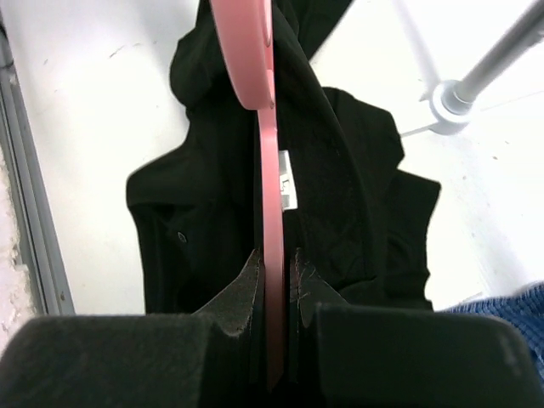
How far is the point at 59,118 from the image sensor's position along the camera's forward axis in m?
0.392

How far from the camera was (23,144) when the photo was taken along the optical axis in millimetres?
383

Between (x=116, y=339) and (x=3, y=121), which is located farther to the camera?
(x=3, y=121)

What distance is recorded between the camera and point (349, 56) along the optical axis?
1.364 feet

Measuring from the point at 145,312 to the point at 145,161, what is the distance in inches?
6.44

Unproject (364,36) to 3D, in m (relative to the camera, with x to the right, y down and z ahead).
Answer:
(0.112, -0.216, 0.424)

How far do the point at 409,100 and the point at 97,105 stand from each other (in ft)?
1.228

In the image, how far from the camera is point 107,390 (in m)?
0.030

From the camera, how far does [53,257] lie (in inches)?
13.76

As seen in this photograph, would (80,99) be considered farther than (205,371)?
Yes

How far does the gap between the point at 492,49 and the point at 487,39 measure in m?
0.166

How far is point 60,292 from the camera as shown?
341mm

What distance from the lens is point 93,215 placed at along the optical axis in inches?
14.22

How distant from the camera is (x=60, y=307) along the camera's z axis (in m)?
0.337

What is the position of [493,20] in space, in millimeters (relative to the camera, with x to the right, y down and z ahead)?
(284, -242, 432)

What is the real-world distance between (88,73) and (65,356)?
1.528 ft

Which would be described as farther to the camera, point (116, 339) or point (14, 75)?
point (14, 75)
